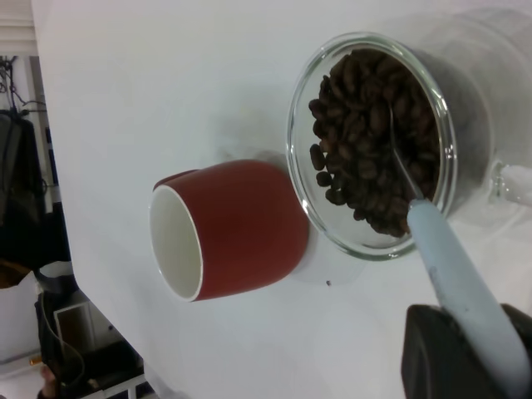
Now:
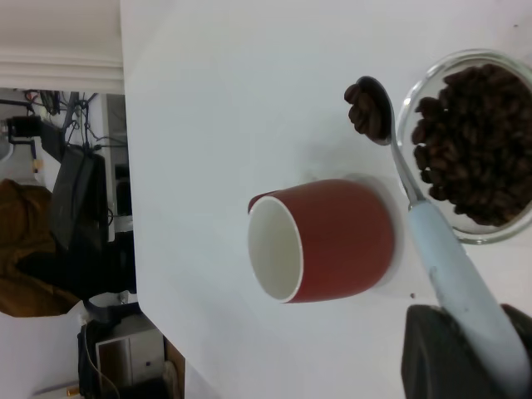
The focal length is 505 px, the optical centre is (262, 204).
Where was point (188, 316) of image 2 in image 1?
[122, 297]
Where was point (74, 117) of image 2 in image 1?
[0, 79]
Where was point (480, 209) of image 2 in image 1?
[380, 215]
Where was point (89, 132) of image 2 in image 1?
[15, 96]
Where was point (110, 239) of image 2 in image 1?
[47, 210]
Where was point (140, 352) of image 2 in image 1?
[101, 315]
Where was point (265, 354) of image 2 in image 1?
[197, 339]
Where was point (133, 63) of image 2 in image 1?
[42, 23]
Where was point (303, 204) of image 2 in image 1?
[204, 198]
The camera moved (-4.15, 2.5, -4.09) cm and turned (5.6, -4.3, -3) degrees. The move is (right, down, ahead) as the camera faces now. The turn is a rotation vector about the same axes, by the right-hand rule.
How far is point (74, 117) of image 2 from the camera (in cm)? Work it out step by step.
In image 1: (0, 79)
Lens distortion: small
Corrected for the turn = (0, 79) rotated by (-5.6, 4.3, 3) degrees = (56, 122)
Parallax in x = 56 - 74 = -18 px
Pixels from centre = 56 - 262 = -206 px
Depth = (focal length * move right - pixels from centre * move ahead) / parallax = (505 * (-4.15) - (-206) * (-4.09)) / (-18) = (-2095.75 - 842.54) / (-18) = -2938.29 / (-18) = 163.2 cm
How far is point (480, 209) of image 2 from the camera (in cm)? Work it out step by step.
In image 1: (380, 215)
Lens distortion: small
Corrected for the turn = (380, 215) rotated by (-5.6, 4.3, 3) degrees = (420, 273)
Parallax in y = 273 - 209 = 64 px
Pixels from centre = 273 - 204 = 69 px
Depth = (focal length * move down - pixels from centre * move ahead) / parallax = (505 * 2.5 - 69 * (-4.09)) / 64 = (1262.5 - (-282.21)) / 64 = 1544.71 / 64 = 24.1 cm
